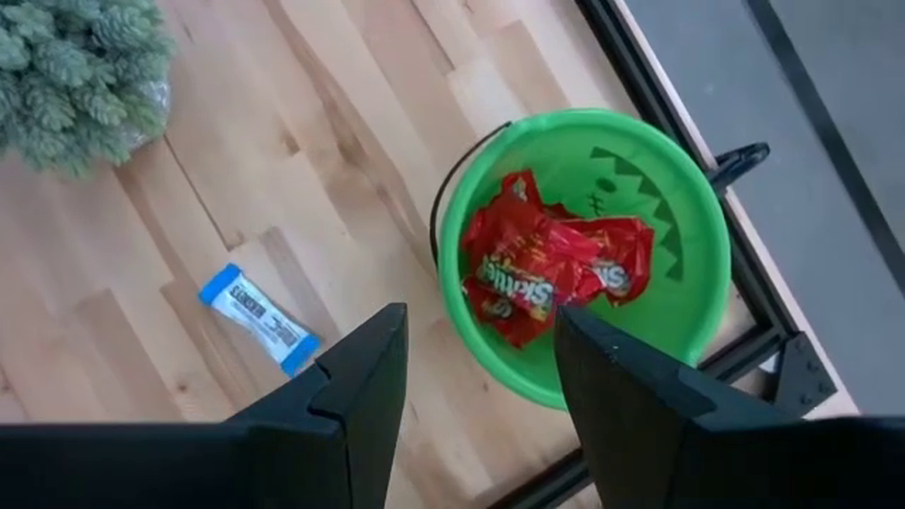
Along the tool axis, the green bucket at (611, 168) sits beyond the tool tip by 20.4 centimetres.
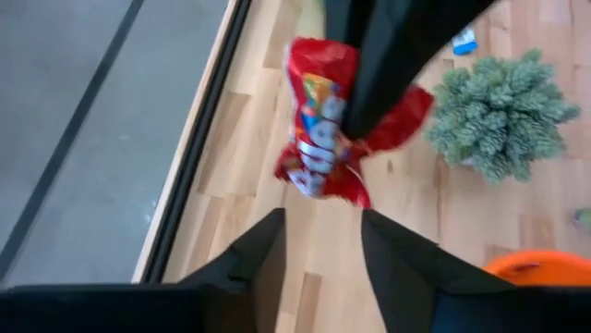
Along the tool axis, the crinkled red candy packet sits beyond the tool tip by 0.5 centimetres.
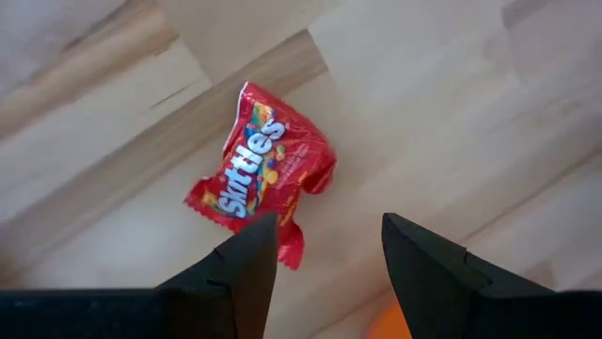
Along the tool axis, the candy at (266, 175) sits beyond the tool tip by 3.2 centimetres.
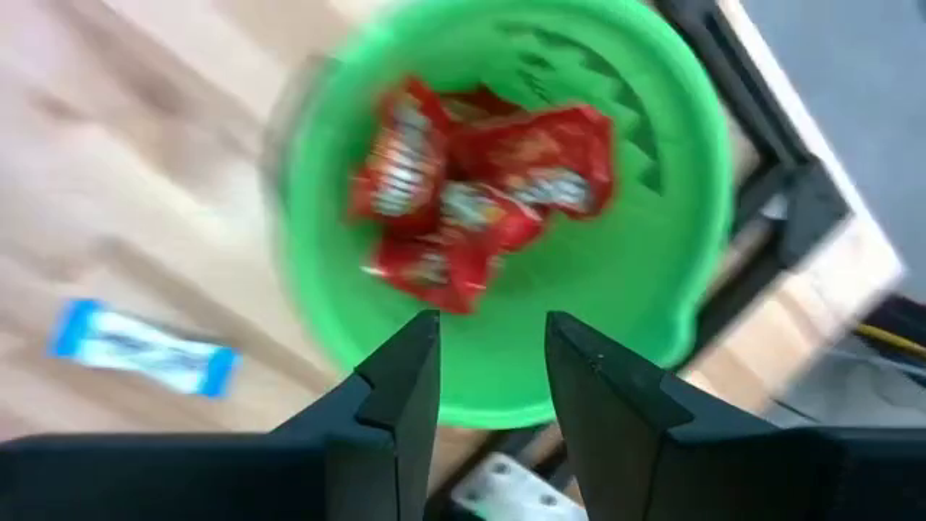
Along the tool axis, the red packet at (400, 175) sits beyond the tool tip by 11.3 centimetres.
